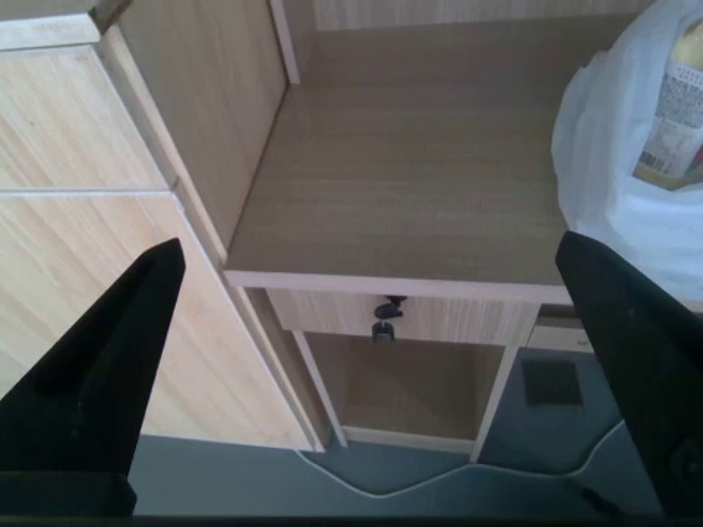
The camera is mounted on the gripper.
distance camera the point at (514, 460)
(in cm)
98.4 centimeters
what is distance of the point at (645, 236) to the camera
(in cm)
35.3 centimeters
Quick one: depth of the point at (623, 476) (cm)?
95.4 centimeters
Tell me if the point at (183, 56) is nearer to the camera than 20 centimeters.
no
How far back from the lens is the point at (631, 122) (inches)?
15.1 inches
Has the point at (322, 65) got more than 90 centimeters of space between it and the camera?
no
